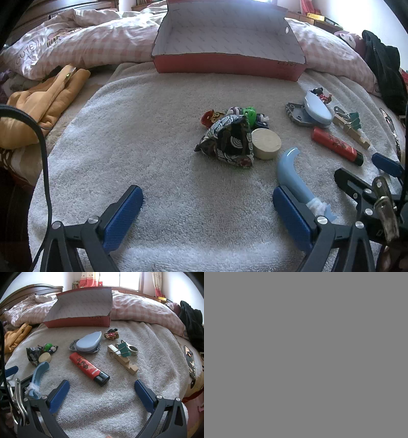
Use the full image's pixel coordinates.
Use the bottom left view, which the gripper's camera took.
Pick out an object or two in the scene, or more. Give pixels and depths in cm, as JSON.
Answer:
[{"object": "towel", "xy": [102, 399], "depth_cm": 9.3}, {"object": "red lighter", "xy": [89, 368], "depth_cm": 11.8}]

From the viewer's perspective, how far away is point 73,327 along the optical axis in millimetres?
254

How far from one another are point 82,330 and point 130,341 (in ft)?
0.485

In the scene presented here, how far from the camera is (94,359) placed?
147 millimetres

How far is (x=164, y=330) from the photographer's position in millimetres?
223

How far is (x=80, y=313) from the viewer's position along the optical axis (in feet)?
0.941

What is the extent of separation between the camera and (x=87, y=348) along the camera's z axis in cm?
13.9

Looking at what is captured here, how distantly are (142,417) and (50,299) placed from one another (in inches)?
37.38

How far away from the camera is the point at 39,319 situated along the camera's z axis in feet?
1.001

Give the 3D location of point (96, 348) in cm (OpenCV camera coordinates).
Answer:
(-1.1, -1.9, 15.5)

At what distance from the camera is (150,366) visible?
0.439 ft

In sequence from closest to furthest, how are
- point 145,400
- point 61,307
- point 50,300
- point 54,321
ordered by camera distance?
point 145,400, point 54,321, point 61,307, point 50,300

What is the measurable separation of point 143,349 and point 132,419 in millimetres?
152

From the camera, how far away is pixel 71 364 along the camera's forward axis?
137 millimetres

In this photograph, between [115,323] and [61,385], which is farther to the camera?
[115,323]

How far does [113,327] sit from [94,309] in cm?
13.3

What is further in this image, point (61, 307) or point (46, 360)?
point (61, 307)

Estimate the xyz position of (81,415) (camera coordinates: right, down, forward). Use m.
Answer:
(-0.025, 0.071, 0.075)
